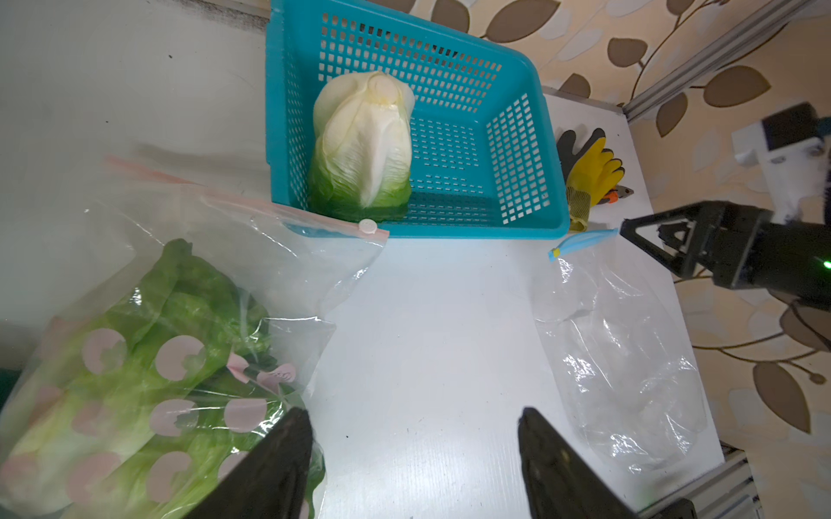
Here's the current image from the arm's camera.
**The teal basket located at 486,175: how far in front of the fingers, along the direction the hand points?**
42 cm

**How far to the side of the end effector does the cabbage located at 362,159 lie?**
left 5 cm

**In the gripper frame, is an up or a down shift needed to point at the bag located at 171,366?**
down

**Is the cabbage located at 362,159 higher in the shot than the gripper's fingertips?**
yes

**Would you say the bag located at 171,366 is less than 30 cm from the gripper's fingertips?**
yes

